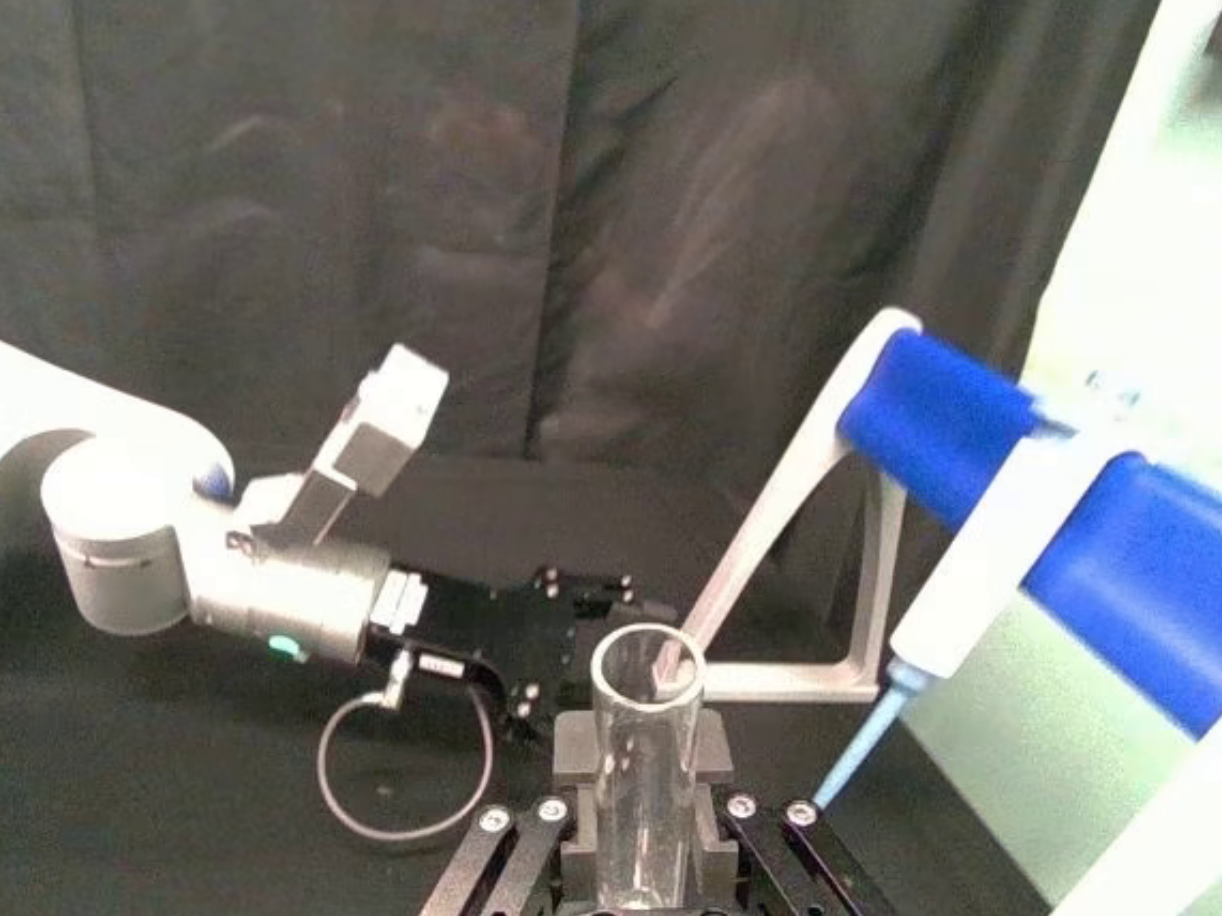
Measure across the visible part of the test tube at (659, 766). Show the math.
Actual size ≈ 1.7 cm
Endpoints: (600, 766), (692, 766)
Apparent size = 692 - 600 = 92 px
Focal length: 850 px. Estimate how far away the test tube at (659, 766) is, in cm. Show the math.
Distance from the camera = focal length × actual size / apparent size = 850 × 1.7 / 92 = 15.7 cm
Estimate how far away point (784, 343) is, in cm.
83.2
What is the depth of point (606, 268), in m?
0.79
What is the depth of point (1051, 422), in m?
0.32
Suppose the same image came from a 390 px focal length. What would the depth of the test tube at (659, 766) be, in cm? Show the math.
Distance from the camera = focal length × actual size / apparent size = 390 × 1.7 / 92 = 7.2 cm
